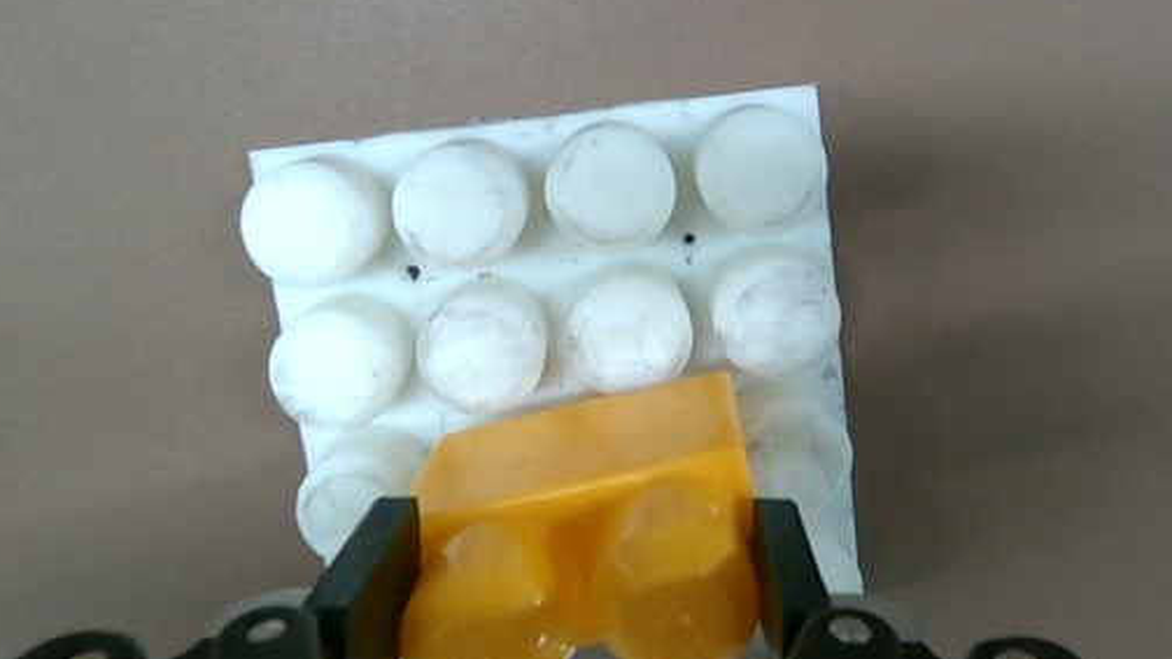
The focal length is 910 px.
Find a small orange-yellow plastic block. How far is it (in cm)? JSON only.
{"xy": [583, 522], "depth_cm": 14.6}
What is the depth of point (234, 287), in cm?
21.2
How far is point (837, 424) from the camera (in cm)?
20.0
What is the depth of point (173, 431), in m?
0.216
